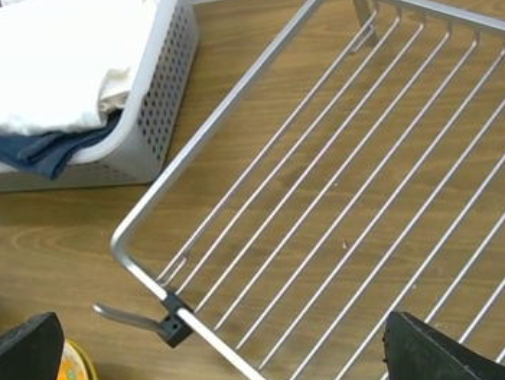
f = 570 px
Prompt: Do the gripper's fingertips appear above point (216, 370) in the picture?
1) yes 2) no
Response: 1

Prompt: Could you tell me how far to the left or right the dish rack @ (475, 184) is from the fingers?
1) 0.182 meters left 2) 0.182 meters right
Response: 2

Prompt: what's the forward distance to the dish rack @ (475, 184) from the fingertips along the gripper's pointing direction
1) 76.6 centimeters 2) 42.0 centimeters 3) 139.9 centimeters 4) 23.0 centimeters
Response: 4

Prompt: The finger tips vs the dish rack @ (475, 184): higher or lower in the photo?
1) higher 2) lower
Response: 2

